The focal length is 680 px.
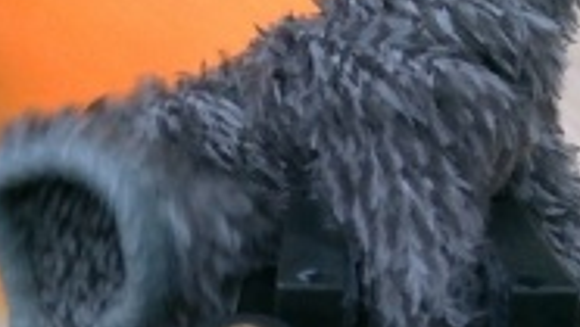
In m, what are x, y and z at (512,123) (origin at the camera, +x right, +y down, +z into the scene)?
(0.028, -0.005, 0.083)

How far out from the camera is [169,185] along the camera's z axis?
93 mm

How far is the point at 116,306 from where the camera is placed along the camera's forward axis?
0.314 feet

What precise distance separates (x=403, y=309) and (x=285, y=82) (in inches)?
1.31

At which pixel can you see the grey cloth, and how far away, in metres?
[403,166], 0.080 metres

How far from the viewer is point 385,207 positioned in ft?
0.26

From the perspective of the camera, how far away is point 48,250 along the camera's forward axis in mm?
109

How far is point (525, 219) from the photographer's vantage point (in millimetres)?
84

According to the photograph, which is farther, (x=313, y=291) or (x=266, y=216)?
(x=266, y=216)

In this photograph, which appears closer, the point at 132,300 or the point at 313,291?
the point at 313,291

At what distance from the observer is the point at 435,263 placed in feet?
0.25

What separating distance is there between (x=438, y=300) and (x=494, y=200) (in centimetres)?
2.0

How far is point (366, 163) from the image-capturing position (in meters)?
0.08

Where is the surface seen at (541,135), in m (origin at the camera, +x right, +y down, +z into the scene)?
(0.034, -0.004, 0.089)

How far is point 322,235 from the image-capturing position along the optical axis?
0.08 m

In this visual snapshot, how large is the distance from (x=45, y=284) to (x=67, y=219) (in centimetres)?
1.3

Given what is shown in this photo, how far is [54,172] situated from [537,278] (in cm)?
6.8
